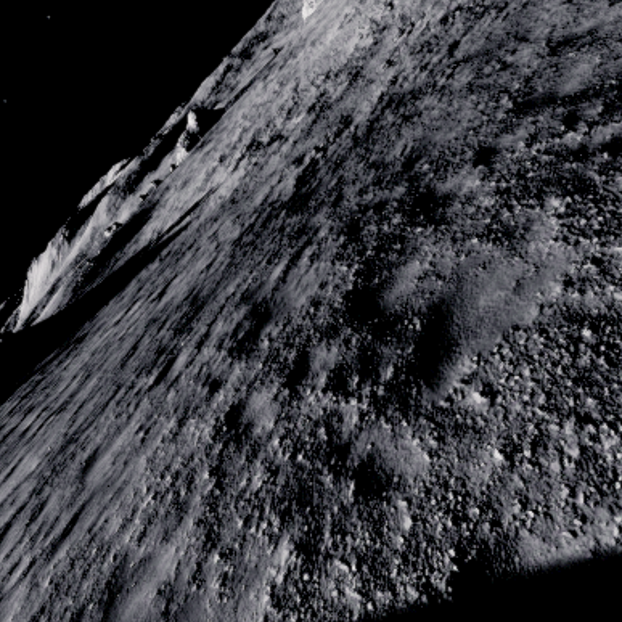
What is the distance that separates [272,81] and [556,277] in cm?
6398

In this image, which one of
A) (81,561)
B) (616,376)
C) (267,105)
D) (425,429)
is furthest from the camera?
(267,105)

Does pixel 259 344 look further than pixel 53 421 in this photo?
No

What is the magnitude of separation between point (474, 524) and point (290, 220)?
10256 mm

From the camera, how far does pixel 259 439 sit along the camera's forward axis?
567 cm

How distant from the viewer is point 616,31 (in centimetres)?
778

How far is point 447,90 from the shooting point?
11961mm

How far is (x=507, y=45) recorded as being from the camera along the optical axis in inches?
445

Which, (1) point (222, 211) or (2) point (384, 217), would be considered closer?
(2) point (384, 217)

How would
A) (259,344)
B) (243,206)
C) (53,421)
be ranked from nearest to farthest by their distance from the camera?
(259,344) → (53,421) → (243,206)

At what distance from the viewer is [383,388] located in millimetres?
4894

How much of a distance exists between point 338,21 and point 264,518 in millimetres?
53746

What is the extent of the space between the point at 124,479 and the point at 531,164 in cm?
680

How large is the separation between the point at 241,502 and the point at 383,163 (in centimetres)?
809

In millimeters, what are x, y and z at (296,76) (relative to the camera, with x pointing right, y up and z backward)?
(-1397, 21124, -44875)

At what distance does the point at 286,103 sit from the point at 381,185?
1217 inches

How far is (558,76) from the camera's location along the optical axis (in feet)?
26.1

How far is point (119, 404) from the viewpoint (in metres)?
10.4

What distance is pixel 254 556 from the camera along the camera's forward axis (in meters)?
4.30

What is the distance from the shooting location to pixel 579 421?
3.32 m

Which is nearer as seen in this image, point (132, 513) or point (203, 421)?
point (132, 513)

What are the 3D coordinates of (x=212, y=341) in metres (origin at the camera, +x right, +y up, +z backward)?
(-1.85, -0.54, -9.47)

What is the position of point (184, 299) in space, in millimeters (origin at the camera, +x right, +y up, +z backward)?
(-3601, 349, -14153)
